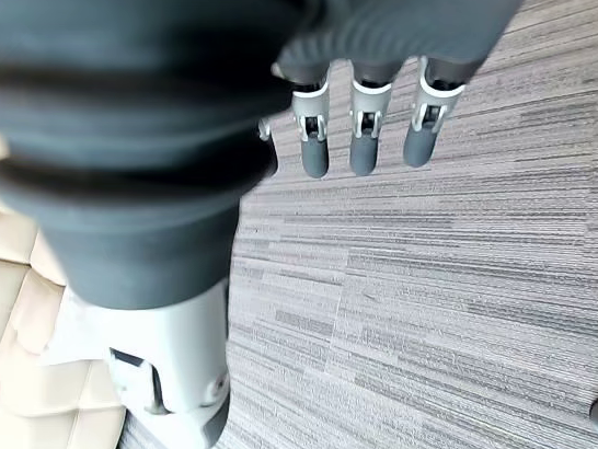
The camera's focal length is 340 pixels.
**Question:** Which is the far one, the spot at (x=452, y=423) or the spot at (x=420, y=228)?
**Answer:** The spot at (x=420, y=228).

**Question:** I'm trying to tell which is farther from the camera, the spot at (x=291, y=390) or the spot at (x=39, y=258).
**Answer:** The spot at (x=39, y=258).

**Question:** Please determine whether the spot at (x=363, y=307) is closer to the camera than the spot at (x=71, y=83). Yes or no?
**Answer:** No.

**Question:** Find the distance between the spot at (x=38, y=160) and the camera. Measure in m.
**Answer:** 0.047 m.

